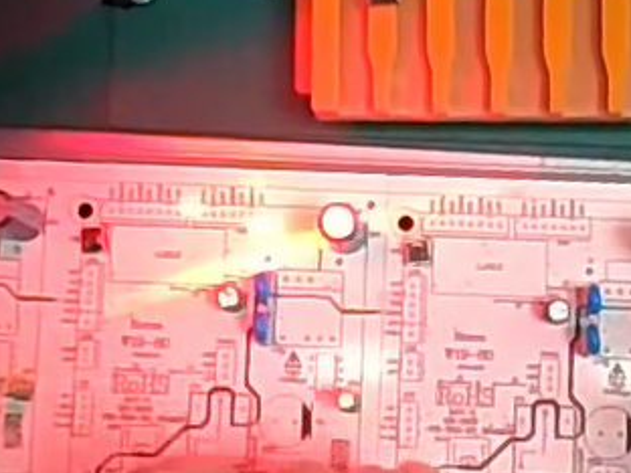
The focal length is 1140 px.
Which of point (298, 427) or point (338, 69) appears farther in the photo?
point (298, 427)

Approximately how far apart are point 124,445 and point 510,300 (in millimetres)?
108

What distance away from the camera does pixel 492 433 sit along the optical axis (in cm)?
29.1

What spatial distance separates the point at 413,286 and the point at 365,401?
1.29 inches

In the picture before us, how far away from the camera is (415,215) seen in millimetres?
301

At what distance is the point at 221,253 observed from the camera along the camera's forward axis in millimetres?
306

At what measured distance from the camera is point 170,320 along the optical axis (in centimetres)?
30.5

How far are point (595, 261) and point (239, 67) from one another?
4.17 inches

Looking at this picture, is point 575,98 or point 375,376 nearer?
point 575,98

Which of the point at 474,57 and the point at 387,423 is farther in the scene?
the point at 387,423

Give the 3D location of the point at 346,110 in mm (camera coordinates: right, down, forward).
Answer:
(8, -30, 271)

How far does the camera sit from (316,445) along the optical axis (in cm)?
29.6

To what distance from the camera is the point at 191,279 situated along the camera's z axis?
12.04 inches

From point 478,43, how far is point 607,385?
95 mm

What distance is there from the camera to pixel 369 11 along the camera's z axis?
0.890 feet

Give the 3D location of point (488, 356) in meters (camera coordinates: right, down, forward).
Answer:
(0.045, 0.031, 0.294)

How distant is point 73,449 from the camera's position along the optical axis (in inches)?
11.91

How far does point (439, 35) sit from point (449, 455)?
0.107 metres

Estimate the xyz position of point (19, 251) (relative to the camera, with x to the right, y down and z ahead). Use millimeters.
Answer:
(-78, 4, 312)

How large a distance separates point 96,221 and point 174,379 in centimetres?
4.7

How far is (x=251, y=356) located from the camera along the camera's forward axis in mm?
301
